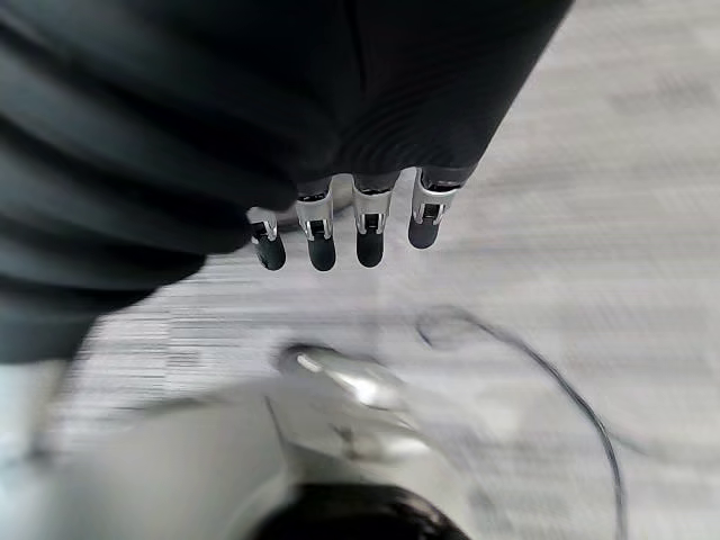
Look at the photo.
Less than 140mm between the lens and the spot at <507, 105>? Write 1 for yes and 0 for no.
1
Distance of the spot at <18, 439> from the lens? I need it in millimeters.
169
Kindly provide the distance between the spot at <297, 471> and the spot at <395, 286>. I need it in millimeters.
411
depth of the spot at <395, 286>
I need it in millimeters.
582
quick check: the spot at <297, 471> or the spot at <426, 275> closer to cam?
spot at <297, 471>
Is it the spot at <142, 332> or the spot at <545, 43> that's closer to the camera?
spot at <545, 43>
